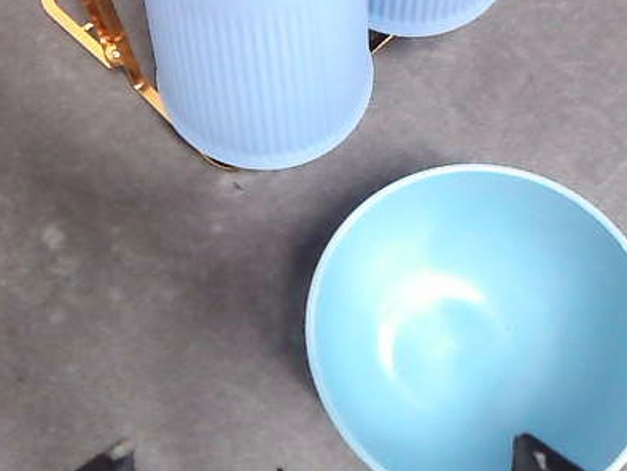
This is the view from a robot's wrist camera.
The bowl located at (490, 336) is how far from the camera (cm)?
30 centimetres.
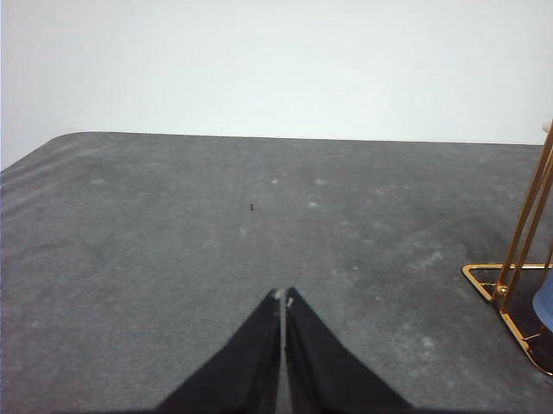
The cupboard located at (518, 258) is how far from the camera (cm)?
31 centimetres.
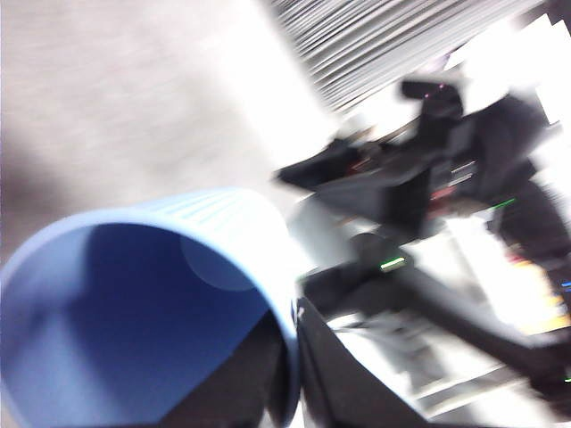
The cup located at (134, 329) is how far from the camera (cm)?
15 centimetres.
